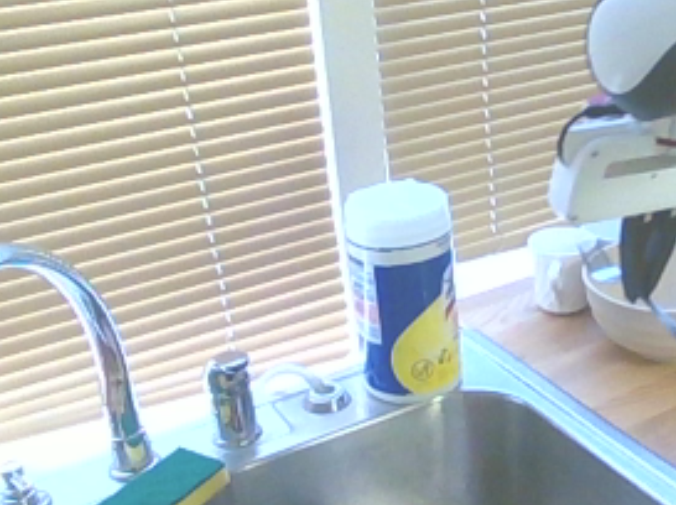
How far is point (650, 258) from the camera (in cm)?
85.8
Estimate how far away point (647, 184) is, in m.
0.799
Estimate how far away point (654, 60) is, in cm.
59.9
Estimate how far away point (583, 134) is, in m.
0.763
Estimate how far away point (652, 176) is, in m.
0.797
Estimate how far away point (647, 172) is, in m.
0.792
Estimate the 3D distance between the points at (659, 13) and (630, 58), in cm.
3.4
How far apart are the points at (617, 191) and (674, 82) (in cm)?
19.7
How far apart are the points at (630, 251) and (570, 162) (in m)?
0.126
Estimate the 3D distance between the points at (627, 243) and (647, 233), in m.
0.021
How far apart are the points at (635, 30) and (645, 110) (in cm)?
5.1
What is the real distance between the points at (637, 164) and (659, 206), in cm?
5.1
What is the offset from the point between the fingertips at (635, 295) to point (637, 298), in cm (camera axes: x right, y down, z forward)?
0.0, 0.2, -1.4
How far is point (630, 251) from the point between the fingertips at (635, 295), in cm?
5.6
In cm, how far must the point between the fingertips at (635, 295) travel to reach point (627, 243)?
6.1
